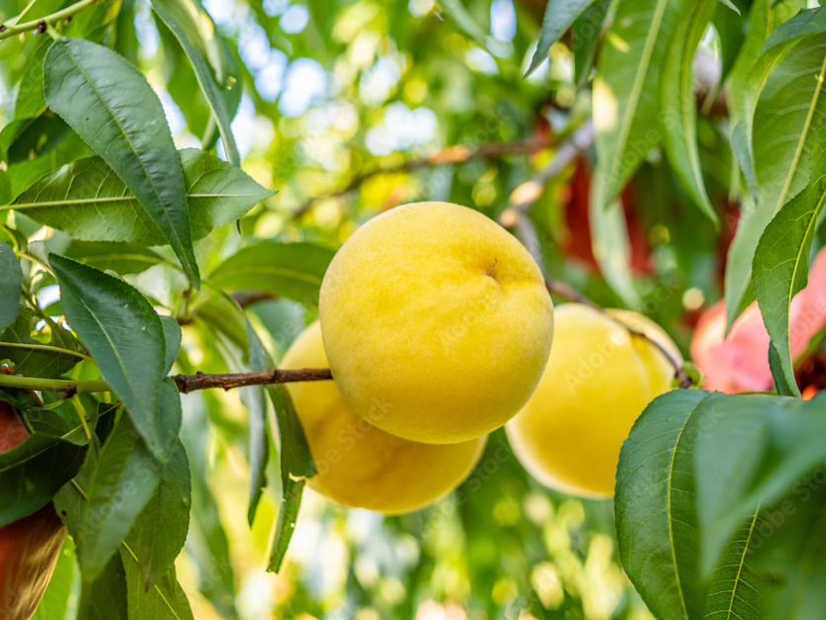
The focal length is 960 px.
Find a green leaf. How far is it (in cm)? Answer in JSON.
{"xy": [787, 126], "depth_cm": 30.6}
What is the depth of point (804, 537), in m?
0.20
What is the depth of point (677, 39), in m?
0.35
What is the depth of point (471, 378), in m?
0.28
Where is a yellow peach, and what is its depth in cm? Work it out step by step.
Position in the image: (434, 323)
Opposite edges: (393, 210), (478, 434)
Size in the image = √((478 - 393)² + (434 - 210)²) = 240 px
Physical size ≈ 7.1 cm
Depth = focal length × physical size / size in the image = 960 × 7.1 / 240 = 28.4 cm
